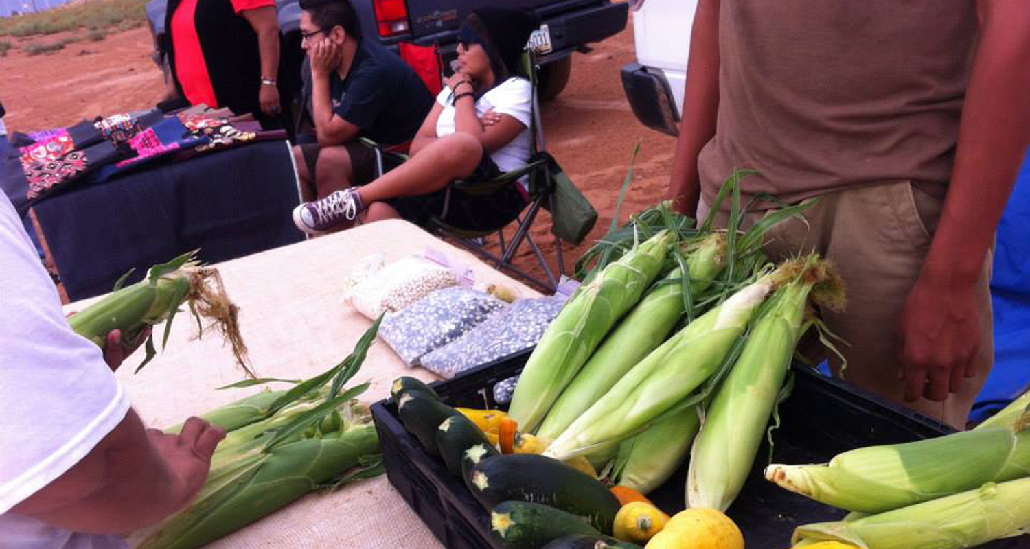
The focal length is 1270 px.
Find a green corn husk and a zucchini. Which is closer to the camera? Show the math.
Green corn husk: at (752, 388), depth ≈ 121.7 cm
Zucchini: at (543, 486), depth ≈ 107.6 cm
Depths: 107.6 < 121.7
Answer: zucchini
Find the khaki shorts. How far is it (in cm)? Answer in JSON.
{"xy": [879, 281], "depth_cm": 138.0}
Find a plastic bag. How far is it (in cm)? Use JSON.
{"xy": [496, 336], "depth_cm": 152.1}
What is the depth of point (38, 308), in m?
1.003
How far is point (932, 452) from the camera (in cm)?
106.7
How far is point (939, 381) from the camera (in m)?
1.328
